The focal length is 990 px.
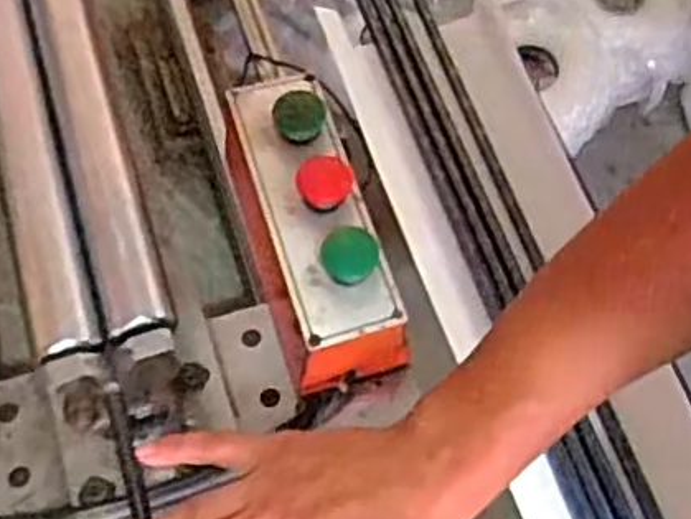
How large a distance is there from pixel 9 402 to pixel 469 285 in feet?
1.168

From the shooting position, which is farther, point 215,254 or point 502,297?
point 215,254

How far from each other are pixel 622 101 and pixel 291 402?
1.163 metres

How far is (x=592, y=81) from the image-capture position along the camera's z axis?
1654 mm

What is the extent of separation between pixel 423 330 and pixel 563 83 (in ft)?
3.252

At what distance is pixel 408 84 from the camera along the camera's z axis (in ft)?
2.995

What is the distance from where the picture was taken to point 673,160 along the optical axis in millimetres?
476

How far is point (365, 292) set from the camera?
0.688 metres

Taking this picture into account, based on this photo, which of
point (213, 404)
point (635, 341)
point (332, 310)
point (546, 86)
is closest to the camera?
point (635, 341)

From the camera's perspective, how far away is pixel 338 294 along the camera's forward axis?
689 mm

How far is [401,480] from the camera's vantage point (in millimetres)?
495

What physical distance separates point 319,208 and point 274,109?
0.288 feet

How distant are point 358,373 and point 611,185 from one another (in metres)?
1.222

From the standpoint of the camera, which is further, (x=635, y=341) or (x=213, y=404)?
(x=213, y=404)

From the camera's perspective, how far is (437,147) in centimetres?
87.5

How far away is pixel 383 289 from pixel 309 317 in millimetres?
55

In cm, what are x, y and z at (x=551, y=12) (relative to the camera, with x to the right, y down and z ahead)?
(36.3, -43.5, 171.1)

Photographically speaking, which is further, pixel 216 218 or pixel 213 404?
pixel 216 218

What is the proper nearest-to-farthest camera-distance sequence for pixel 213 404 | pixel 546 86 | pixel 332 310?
pixel 332 310 < pixel 213 404 < pixel 546 86

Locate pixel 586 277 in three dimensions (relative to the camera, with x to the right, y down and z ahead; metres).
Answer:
(0.118, 0.009, 0.478)

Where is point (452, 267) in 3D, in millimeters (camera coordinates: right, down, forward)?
(85, 6, 783)

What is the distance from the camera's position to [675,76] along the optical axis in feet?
5.756

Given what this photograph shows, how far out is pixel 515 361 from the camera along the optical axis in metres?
0.485
